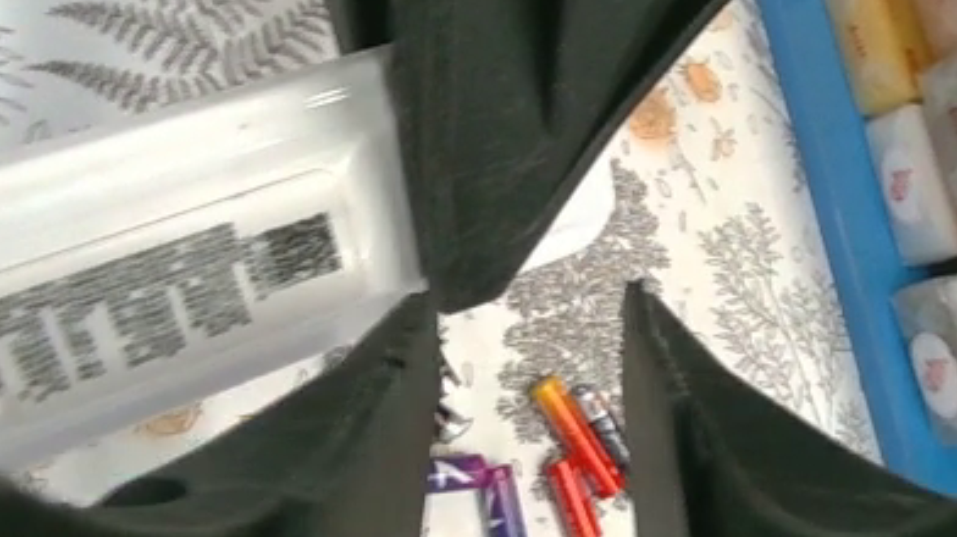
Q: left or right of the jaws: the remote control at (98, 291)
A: left
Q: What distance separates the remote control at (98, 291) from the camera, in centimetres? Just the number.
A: 14.0
